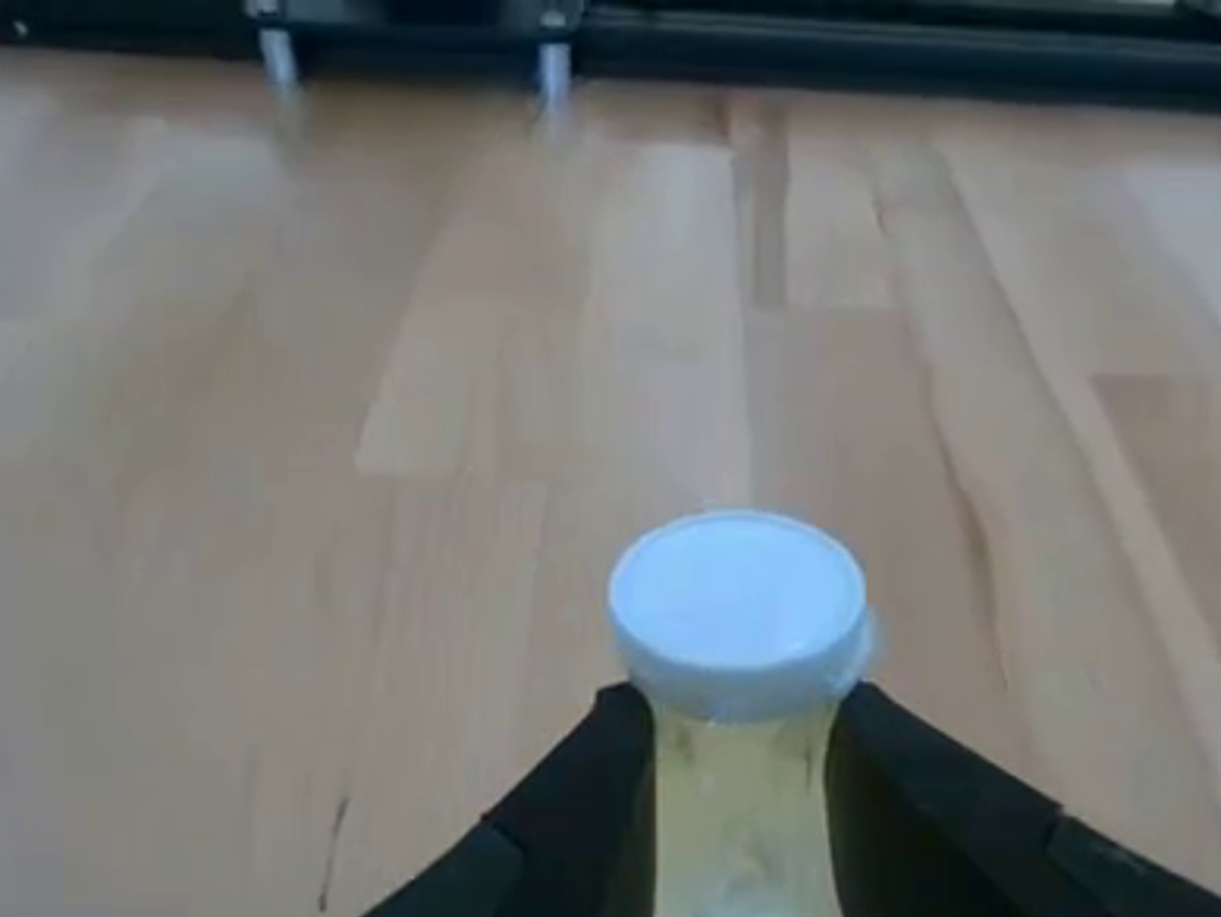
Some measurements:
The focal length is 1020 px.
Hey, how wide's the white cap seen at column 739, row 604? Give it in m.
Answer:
Around 0.026 m
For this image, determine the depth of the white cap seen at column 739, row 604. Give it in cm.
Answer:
Around 10.6 cm
